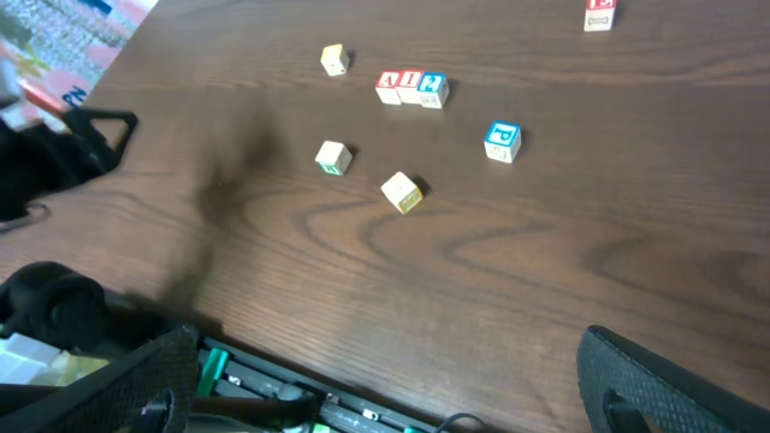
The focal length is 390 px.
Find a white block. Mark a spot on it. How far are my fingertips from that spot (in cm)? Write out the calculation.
Where the fingertips would meet: pixel (380, 358), depth ≈ 9.5 cm
White block: pixel (332, 158), depth ≈ 48.8 cm
Ahead = object depth − fingertip depth = 48.8 − 9.5 = 39.3 cm
Right of the fingertips ≈ -6.0 cm
Down from the fingertips ≈ -10.5 cm
Straight-line distance = √(ahead² + right² + down²) = √(39.3² + (-6.0)² + (-10.5)²) = 41.1 cm
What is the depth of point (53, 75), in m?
1.012
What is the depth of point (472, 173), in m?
0.444
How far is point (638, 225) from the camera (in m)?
0.359
